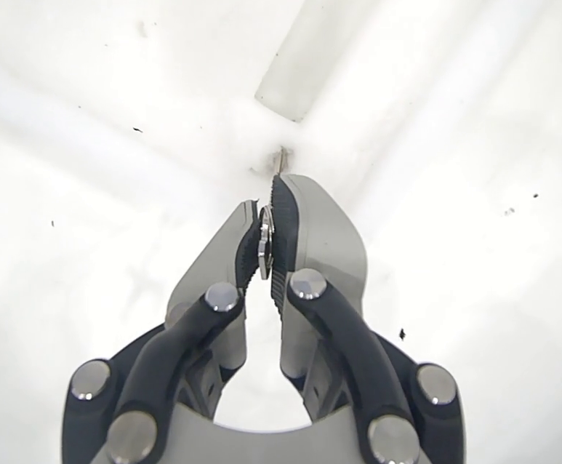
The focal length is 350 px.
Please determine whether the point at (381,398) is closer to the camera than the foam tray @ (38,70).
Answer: Yes
